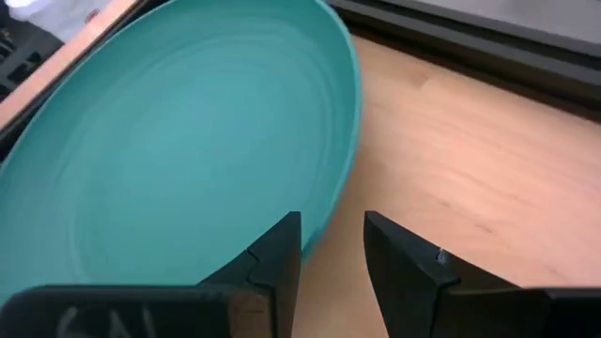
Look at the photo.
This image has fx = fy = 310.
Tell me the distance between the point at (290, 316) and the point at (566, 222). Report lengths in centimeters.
From the point at (290, 316) to the point at (566, 222) it is 11.2 centimeters.
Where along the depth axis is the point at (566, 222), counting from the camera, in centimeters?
Seen from the camera, the point at (566, 222) lies at a depth of 11.6 centimeters.
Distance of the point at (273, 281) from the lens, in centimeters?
The point at (273, 281) lies at roughly 6.0 centimeters from the camera.
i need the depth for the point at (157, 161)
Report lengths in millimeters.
In this image, the depth of the point at (157, 161) is roughly 198 millimeters.
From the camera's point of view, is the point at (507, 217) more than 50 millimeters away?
yes
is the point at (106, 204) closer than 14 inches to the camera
yes
